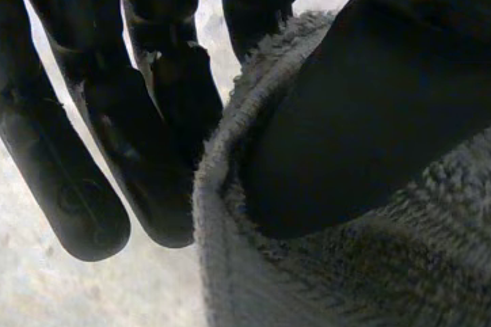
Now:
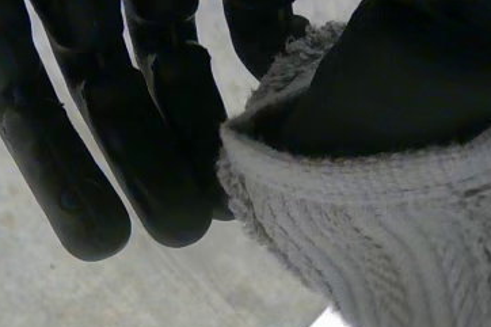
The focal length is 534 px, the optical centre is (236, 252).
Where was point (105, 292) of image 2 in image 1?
out of view
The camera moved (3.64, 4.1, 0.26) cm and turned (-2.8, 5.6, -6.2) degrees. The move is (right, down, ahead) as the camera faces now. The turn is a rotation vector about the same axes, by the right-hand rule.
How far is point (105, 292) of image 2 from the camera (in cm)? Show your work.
Match in image 1: out of view, so can't triangulate
Estimated depth ≈ 73.3 cm
